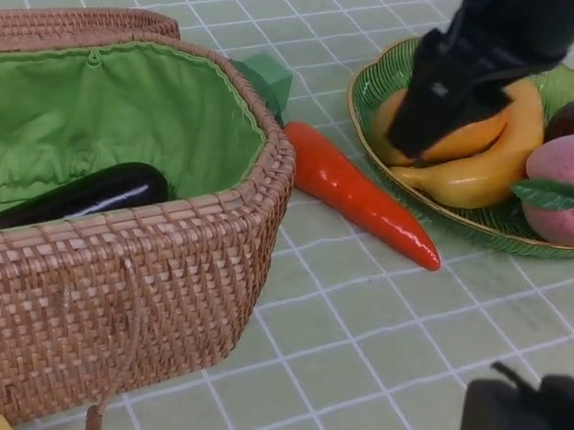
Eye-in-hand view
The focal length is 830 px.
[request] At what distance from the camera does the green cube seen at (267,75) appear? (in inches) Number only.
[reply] 25.5
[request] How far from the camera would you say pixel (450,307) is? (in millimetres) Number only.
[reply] 559
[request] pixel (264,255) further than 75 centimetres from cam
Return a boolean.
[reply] False
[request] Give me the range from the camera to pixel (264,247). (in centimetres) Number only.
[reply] 42.6
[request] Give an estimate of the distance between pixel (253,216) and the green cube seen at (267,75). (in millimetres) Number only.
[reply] 274
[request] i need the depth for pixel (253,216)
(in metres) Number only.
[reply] 0.396
